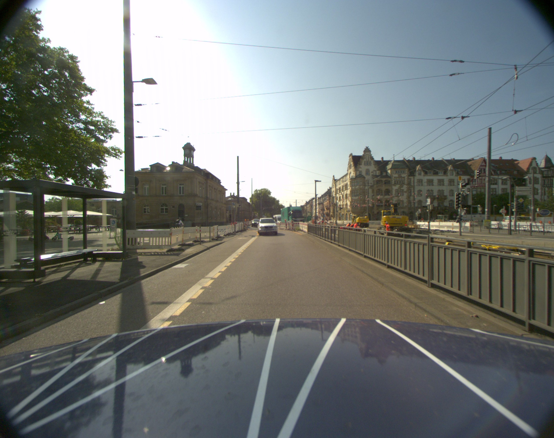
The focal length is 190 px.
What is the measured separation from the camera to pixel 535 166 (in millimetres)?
63594

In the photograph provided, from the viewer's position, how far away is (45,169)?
19.0 metres

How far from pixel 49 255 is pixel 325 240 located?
1357 cm

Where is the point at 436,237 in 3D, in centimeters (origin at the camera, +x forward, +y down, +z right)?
(1831, 155, 1491)

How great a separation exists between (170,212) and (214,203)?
1063cm

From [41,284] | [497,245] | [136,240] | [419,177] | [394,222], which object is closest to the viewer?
[41,284]

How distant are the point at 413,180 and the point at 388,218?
54879 millimetres

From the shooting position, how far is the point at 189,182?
3630 centimetres

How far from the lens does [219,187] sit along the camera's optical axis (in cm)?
4871

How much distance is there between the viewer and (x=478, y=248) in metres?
11.2

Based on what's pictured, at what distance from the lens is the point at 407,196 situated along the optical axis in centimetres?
6245

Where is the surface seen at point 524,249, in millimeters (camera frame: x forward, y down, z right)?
(10842, 1586, 13715)

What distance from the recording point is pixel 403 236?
897 inches

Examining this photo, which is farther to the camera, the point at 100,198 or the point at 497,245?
the point at 497,245

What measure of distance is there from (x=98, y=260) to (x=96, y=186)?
15367 millimetres

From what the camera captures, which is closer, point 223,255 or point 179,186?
point 223,255

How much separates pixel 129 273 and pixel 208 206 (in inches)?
1461

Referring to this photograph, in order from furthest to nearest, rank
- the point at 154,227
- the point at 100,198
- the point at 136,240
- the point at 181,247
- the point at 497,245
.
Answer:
the point at 154,227 → the point at 497,245 → the point at 181,247 → the point at 136,240 → the point at 100,198

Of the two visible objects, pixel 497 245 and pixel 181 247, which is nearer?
pixel 181 247

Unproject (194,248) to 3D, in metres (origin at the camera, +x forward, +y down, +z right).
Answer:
(11.33, 1.57, -4.88)

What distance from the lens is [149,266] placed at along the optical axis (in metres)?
7.09

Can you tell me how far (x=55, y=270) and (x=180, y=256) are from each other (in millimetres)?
3787

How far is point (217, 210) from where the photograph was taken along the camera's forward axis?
4756cm
